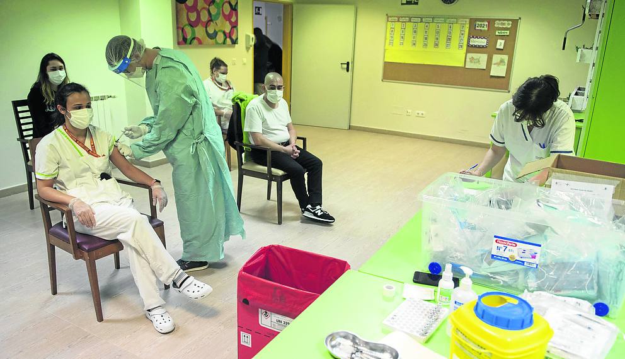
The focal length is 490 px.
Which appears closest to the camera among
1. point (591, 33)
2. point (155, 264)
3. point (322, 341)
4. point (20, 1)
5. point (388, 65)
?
point (322, 341)

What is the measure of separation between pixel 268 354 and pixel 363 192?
135 inches

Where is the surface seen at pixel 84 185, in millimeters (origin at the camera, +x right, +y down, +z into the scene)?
(-1178, 32, 2539)

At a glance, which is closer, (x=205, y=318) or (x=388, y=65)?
(x=205, y=318)

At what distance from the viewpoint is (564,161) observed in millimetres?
2039

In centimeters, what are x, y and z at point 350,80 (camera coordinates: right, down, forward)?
(58, -149, 744)

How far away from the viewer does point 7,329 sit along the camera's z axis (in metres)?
2.37

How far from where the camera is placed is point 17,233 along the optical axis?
344cm

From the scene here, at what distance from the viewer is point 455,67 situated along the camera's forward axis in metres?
6.64

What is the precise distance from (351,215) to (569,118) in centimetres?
198

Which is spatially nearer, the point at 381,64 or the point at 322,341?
the point at 322,341

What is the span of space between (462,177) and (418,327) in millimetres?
809

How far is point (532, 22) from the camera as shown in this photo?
20.0ft

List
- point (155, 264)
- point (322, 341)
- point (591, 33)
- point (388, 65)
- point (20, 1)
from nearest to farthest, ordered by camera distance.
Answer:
point (322, 341) → point (155, 264) → point (20, 1) → point (591, 33) → point (388, 65)

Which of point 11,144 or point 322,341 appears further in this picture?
point 11,144

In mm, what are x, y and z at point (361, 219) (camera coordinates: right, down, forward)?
(391, 323, 3945)

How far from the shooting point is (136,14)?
469 cm

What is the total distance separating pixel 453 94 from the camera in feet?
22.2

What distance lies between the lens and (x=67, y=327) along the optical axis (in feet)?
7.88

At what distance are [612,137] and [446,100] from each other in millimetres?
4469

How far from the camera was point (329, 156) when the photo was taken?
5941 millimetres

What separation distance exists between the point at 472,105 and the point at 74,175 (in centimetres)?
547

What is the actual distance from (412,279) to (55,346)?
66.8 inches
